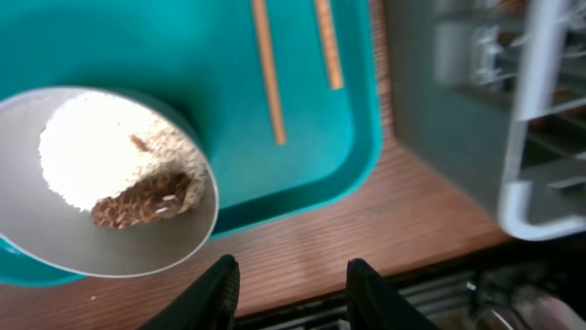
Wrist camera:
Measured sideways from the fingers, the position of the bowl at x=51, y=230 is 5.8 inches left.
Measured along the approach axis, the fingertips are short of the bowl at x=51, y=230 by 2.8 inches.
